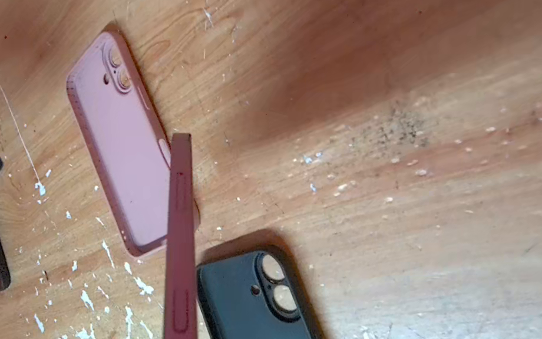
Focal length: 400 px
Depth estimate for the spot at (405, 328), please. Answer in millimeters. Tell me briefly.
219 millimetres from the camera.

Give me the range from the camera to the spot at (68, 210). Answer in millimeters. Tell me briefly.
Around 328 millimetres.

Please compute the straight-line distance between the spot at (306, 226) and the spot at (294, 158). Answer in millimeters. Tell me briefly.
approx 36 millimetres

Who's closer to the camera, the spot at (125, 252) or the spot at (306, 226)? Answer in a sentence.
It looks like the spot at (306, 226) is nearer.

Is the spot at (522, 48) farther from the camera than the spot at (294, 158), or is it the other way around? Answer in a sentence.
The spot at (294, 158), it's more distant.

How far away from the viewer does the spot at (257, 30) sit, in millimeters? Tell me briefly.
About 225 millimetres from the camera.

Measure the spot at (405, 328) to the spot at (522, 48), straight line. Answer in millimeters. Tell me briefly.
About 128 millimetres.

